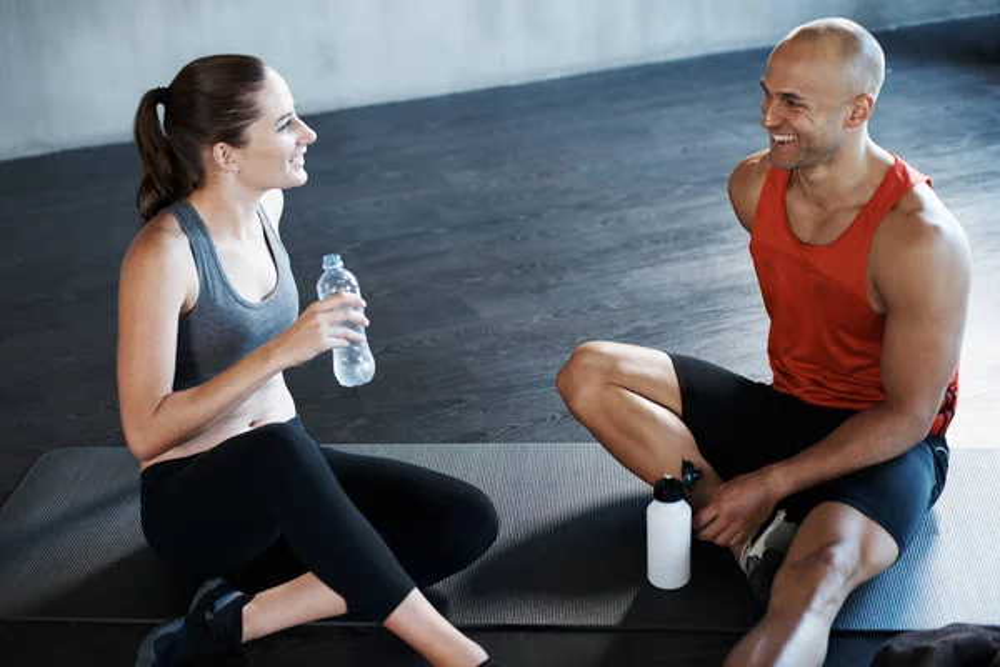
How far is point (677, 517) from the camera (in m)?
2.08
